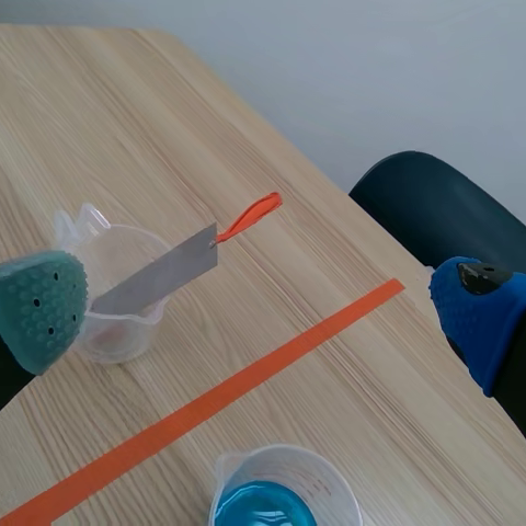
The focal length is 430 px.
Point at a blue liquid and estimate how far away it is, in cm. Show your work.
Pixel: (260, 503)
Edge pixels: (218, 503), (304, 503)
Size in pixels = 304 - 218 = 86 px
Actual size ≈ 6.1 cm
Distance from the camera = focal length · actual size / size in pixels = 430 · 6.1 / 86 = 30.5 cm
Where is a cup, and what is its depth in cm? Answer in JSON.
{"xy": [296, 468], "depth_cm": 28.6}
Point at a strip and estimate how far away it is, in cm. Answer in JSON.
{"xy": [49, 504], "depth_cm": 28.2}
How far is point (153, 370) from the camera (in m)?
0.369
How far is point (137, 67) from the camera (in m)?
0.690
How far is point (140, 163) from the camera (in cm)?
53.9
